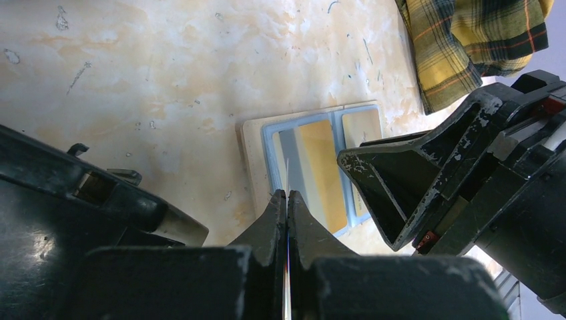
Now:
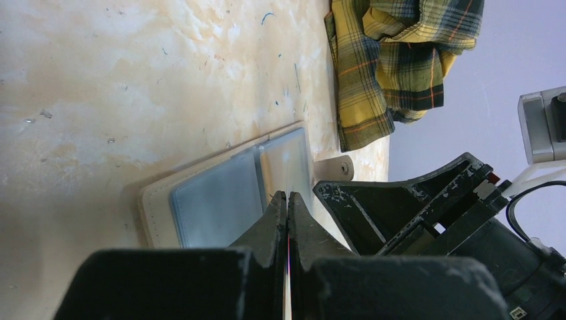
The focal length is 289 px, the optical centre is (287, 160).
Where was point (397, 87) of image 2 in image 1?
[485, 38]
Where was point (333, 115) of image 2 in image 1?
[412, 80]
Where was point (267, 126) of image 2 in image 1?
[342, 97]
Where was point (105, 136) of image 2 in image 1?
[227, 112]
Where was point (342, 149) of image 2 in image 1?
[426, 112]
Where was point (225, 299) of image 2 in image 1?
on the gripper
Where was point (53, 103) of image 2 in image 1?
[199, 94]
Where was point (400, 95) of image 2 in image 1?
[490, 47]
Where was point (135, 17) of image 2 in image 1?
[236, 33]
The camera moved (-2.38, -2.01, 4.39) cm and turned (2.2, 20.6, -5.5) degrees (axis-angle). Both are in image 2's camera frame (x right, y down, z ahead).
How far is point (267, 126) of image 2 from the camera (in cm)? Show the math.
Same point in image 1: (342, 97)
Lens distortion: small
With the camera's turn undone = (342, 97) rotated by (-2.2, -20.6, 5.5) degrees = (242, 109)
Disparity in x = 242 − 267 = -25 px
Pixels from centre = 242 − 287 = -45 px
Depth = (focal length × move right − pixels from centre × move ahead) ÷ disparity = (289 × (-2.38) − (-45) × 4.39) ÷ (-25) = (-687.82 − (-197.55)) ÷ (-25) = -490.27 ÷ (-25) = 19.6 cm
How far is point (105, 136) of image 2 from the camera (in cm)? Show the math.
Same point in image 1: (227, 112)
Lens distortion: small
With the camera's turn undone = (227, 112) rotated by (-2.2, -20.6, 5.5) degrees = (111, 105)
Disparity in y = 105 − 136 = -31 px
Pixels from centre = 105 − 160 = -55 px
Depth = (focal length × move down − pixels from centre × move ahead) ÷ disparity = (289 × (-2.01) − (-55) × 4.39) ÷ (-31) = (-580.89 − (-241.45)) ÷ (-31) = -339.44 ÷ (-31) = 10.9 cm
